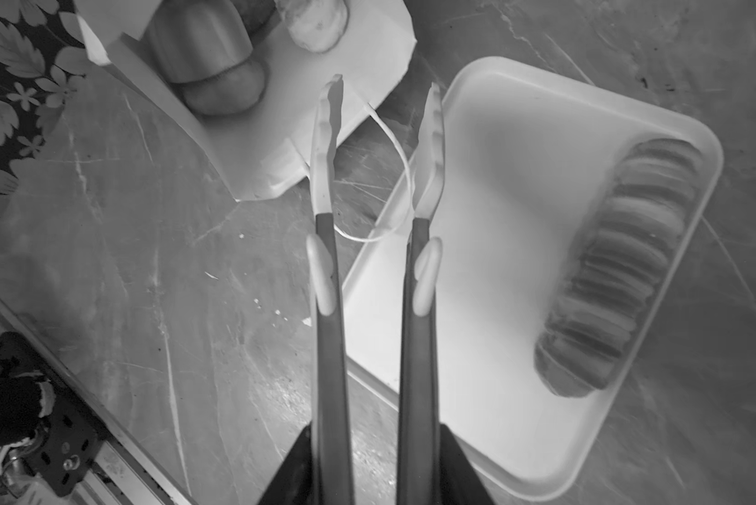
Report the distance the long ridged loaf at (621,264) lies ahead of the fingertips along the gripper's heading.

about 0.131 meters

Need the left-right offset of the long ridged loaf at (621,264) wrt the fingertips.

right by 0.178 meters

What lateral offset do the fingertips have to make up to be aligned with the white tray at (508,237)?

right by 0.119 meters

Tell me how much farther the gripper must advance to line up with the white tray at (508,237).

about 0.187 meters

